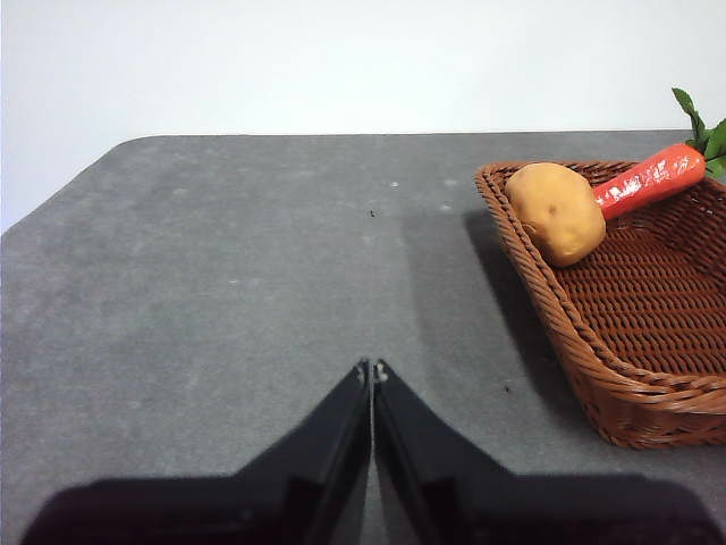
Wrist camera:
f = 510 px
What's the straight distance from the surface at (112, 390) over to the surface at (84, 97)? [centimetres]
Somewhere around 54.9 cm.
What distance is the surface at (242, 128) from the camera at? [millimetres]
Roughly 722 mm from the viewpoint.
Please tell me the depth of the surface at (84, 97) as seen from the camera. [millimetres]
693 mm from the camera.
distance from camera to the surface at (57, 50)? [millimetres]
I'd estimate 663 mm.
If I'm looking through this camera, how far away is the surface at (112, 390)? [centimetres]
I'd estimate 29.9 cm.
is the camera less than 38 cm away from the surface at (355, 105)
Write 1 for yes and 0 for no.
0
